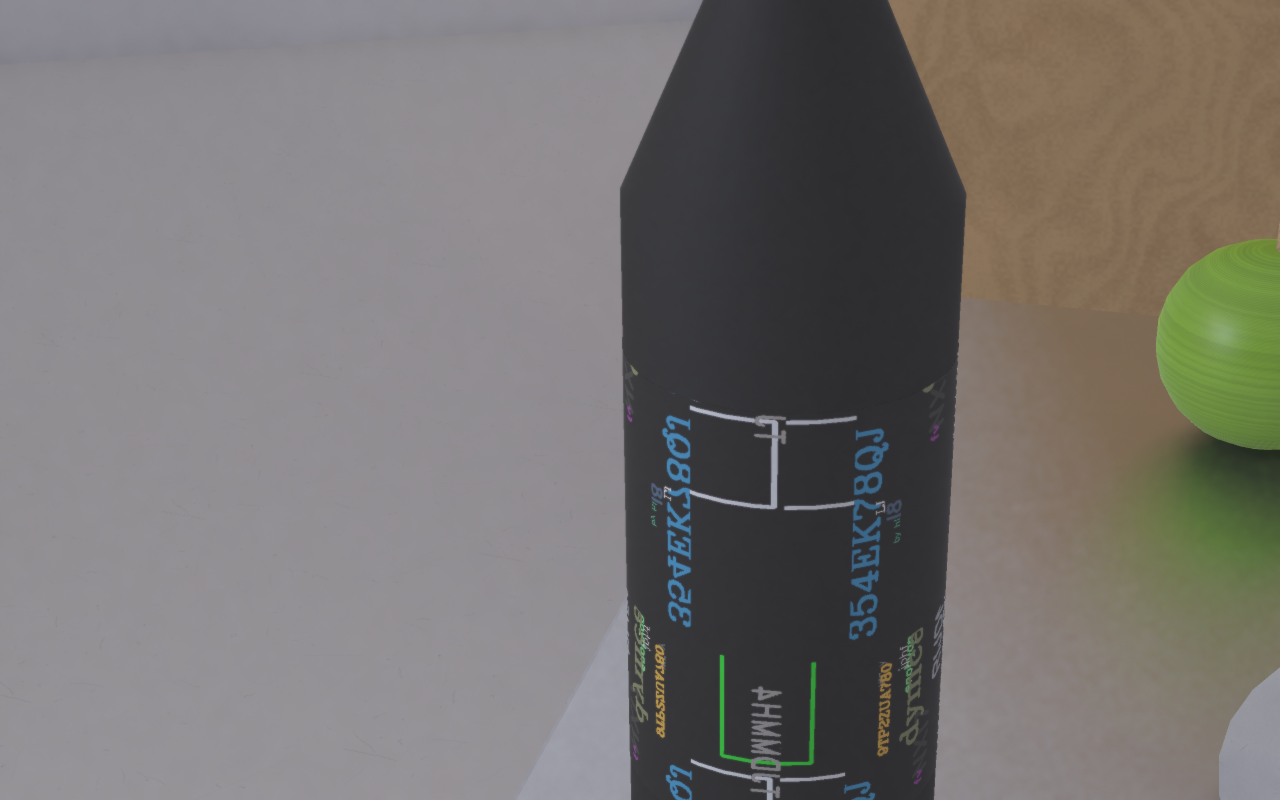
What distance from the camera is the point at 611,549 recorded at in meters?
2.399

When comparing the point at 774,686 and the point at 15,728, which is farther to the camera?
the point at 15,728

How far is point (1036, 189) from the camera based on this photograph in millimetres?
1143

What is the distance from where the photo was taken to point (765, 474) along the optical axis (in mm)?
478

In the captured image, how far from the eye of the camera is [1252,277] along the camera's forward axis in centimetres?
74.8

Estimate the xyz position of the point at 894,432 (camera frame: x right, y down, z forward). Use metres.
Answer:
(0.055, 0.007, 0.480)

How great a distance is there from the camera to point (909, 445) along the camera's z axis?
0.484 m

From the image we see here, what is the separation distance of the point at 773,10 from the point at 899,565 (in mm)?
127

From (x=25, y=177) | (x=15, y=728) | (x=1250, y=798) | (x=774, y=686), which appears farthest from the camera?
(x=25, y=177)

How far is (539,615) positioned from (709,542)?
5.912 ft

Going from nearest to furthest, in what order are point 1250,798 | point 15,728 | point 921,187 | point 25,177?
point 921,187
point 1250,798
point 15,728
point 25,177

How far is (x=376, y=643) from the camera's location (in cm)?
223.5

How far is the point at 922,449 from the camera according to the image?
0.488m

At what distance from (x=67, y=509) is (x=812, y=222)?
2.157 m

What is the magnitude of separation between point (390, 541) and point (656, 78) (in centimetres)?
165.9

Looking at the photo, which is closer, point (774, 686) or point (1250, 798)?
point (774, 686)

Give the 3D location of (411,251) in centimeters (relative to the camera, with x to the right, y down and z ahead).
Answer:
(-32.6, -21.2, 317.8)

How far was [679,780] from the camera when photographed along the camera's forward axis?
52.4cm

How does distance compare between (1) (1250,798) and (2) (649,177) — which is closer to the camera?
(2) (649,177)

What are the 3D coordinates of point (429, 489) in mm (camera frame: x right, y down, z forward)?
(-239, 102, 2528)

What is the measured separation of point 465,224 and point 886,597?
2806 mm

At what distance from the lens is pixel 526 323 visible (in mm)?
2944
